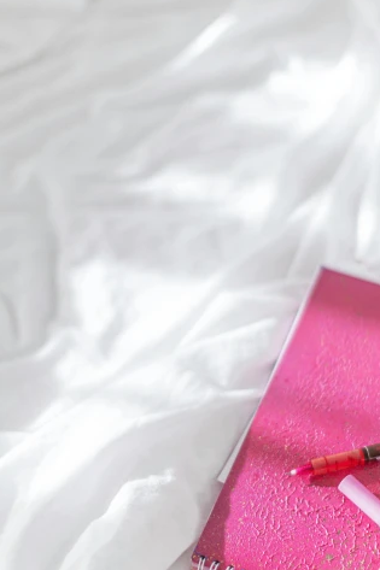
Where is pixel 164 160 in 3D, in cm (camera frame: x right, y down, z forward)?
(-3, -13, 103)

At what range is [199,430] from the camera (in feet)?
2.70

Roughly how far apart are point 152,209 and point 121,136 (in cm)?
10

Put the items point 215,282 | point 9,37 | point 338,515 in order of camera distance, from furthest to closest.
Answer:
point 9,37 > point 215,282 > point 338,515

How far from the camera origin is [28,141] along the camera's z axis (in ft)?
3.38

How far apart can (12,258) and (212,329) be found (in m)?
0.21

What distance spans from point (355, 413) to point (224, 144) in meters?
0.34

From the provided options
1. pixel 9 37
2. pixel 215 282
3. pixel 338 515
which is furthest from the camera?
pixel 9 37

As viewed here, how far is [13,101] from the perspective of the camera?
1057 millimetres

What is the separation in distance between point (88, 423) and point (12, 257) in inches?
8.5

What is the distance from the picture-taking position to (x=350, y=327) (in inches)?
35.3

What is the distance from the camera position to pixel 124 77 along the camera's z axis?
1.08 meters

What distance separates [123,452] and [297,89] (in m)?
0.47

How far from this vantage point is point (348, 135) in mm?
1021

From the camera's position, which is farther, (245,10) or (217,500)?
(245,10)

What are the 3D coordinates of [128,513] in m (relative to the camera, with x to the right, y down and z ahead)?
(-0.05, 0.18, 0.75)

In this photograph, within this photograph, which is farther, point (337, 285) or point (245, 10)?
point (245, 10)

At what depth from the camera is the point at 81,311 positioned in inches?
36.1

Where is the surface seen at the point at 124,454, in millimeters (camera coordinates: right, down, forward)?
(-53, 138, 793)

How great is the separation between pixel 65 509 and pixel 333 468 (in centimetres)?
22

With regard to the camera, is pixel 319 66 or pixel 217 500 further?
pixel 319 66

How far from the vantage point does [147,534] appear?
746 mm

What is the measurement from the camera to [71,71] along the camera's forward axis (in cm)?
108
